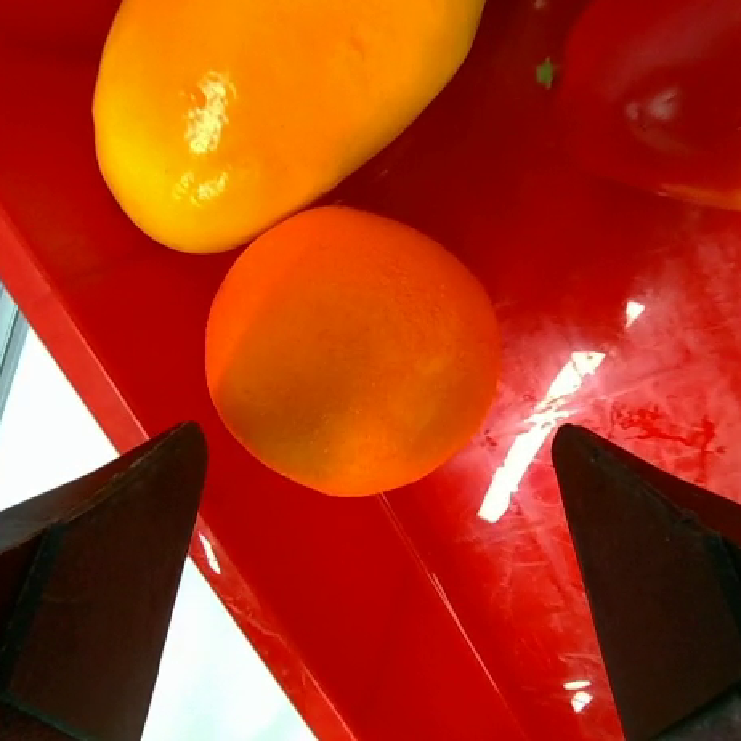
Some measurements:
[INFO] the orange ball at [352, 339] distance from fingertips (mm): 29
